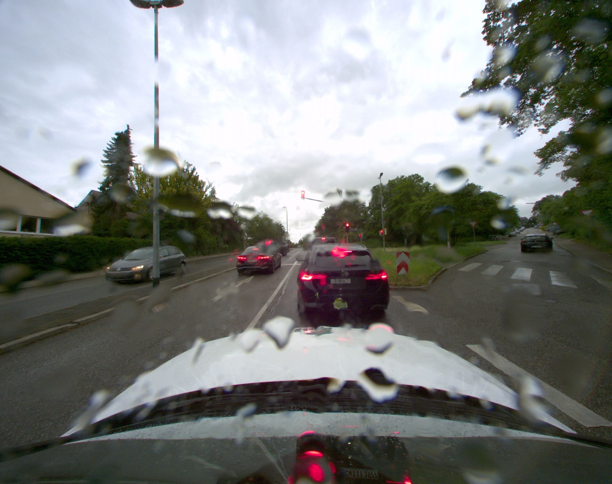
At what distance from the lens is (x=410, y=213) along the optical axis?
63.8 feet

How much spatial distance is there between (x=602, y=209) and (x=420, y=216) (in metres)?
10.2

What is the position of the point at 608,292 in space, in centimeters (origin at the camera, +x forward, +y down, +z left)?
(588, 132, -767)

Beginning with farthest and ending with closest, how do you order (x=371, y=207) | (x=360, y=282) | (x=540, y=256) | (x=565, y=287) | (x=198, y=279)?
(x=371, y=207) → (x=540, y=256) → (x=198, y=279) → (x=565, y=287) → (x=360, y=282)

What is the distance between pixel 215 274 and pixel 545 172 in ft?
98.7

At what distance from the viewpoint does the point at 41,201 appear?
19.2 m

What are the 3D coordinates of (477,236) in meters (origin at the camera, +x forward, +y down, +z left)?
(59.36, -1.16, -43.35)

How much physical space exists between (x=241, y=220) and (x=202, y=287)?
64.4 meters

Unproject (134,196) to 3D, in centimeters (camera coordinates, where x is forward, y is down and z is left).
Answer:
(2403, -455, 1846)

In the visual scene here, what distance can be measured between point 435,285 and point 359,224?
51.4 metres

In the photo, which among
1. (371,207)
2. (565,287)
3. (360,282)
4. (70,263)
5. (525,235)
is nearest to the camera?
(360,282)

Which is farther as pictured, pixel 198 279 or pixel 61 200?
pixel 61 200

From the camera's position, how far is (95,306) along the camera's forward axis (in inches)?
217

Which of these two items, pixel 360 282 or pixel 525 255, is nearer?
pixel 360 282

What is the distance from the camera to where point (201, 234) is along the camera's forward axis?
1243 inches

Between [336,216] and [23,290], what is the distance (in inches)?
2215

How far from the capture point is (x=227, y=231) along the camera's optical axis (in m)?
40.5

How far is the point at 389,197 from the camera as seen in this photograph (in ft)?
160

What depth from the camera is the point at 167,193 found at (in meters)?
24.4

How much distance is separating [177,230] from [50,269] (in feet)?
40.8

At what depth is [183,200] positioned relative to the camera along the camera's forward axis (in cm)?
2557

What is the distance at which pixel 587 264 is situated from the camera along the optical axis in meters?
10.6

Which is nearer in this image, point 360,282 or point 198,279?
point 360,282
